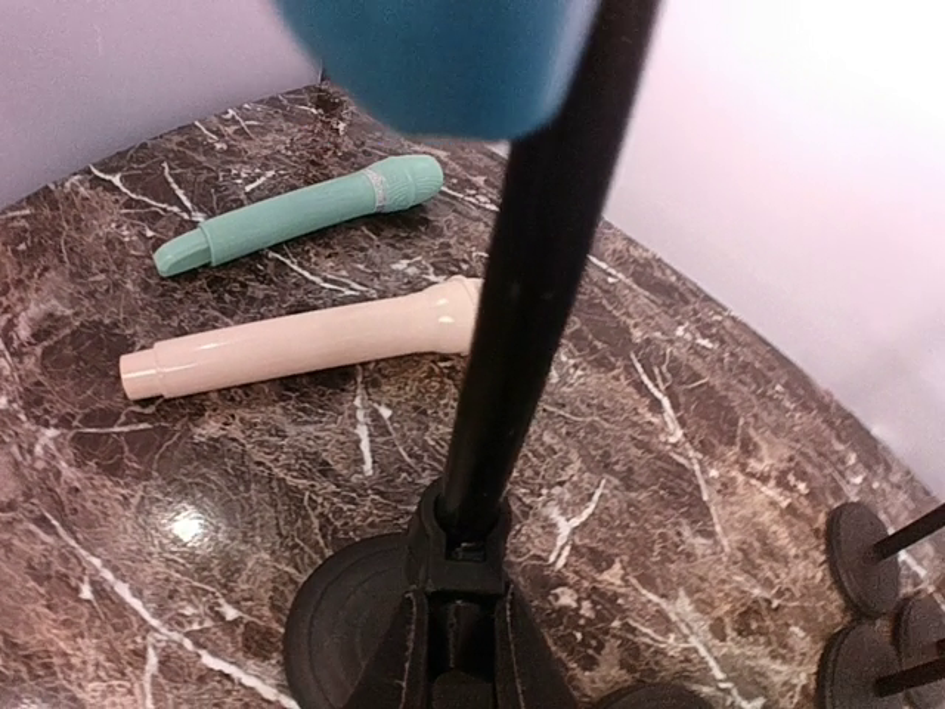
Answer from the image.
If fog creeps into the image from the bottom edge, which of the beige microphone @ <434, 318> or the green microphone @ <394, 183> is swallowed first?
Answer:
The beige microphone
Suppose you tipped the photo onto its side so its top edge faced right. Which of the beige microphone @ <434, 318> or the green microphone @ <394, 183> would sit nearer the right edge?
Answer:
The green microphone
